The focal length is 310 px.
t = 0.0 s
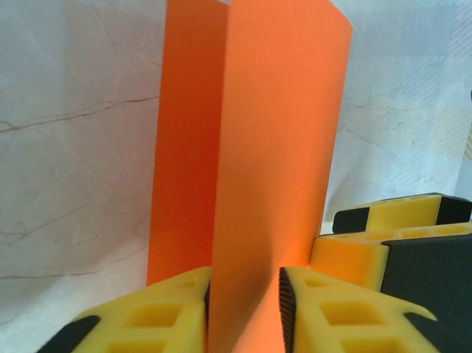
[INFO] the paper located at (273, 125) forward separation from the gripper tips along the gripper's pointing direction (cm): 1.8
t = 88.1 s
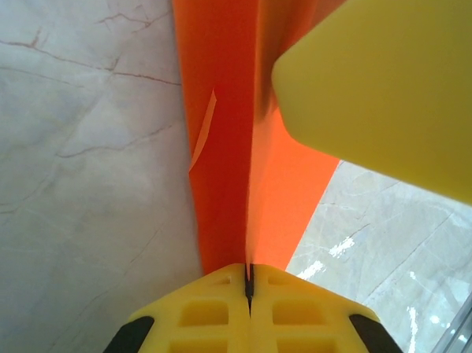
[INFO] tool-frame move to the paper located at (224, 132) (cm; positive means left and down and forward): (0.7, -4.5, 0.8)
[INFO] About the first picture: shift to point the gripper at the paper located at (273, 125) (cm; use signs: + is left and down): (-0.7, -4.3)
